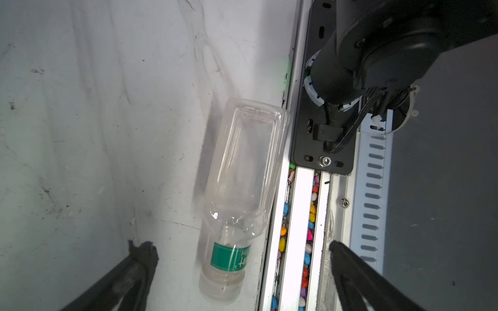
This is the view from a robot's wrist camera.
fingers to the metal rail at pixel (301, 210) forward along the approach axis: 9 centimeters.
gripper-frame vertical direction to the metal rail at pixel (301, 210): Down.
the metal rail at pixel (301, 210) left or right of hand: Right.
